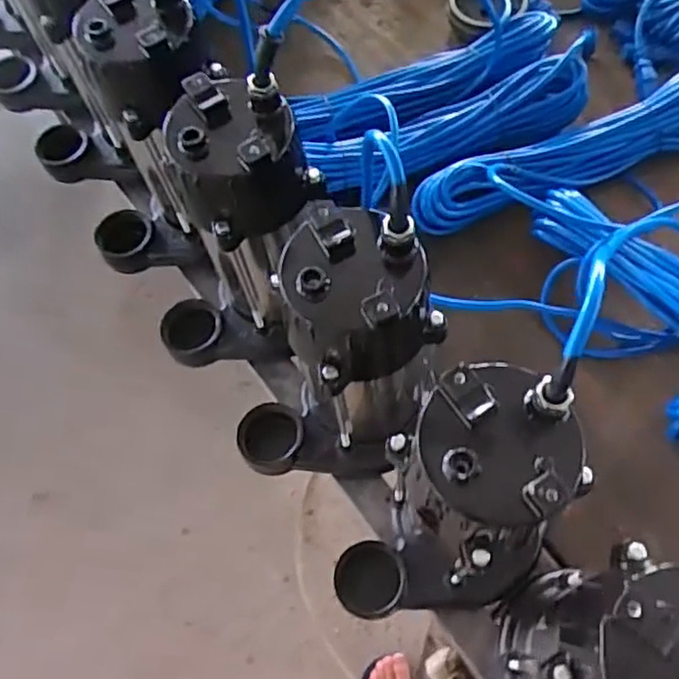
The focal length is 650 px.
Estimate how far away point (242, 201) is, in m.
0.46
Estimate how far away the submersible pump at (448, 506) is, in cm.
40.6
